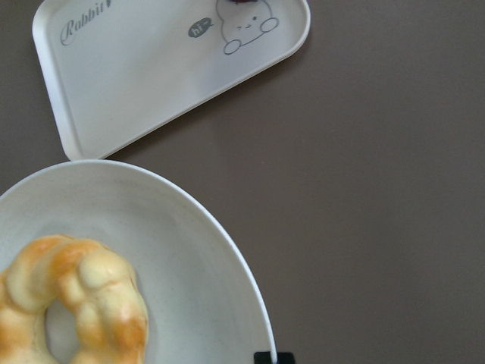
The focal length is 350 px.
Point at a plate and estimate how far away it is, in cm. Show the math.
Location: (199, 290)
Endpoints: (18, 183), (274, 346)
Span in pixels = sqrt((274 - 18)^2 + (346 - 183)^2) = 303 px
Real span ≈ 16.2 cm
Depth = focal length * real span / span in pixels = 350 * 16.2 / 303 = 18.7 cm
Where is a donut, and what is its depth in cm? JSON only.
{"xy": [78, 272], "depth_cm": 17.6}
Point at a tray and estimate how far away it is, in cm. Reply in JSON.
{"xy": [126, 64], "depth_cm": 38.1}
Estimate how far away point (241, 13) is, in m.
0.334
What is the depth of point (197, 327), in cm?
18.8
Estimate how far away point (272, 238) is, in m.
0.310
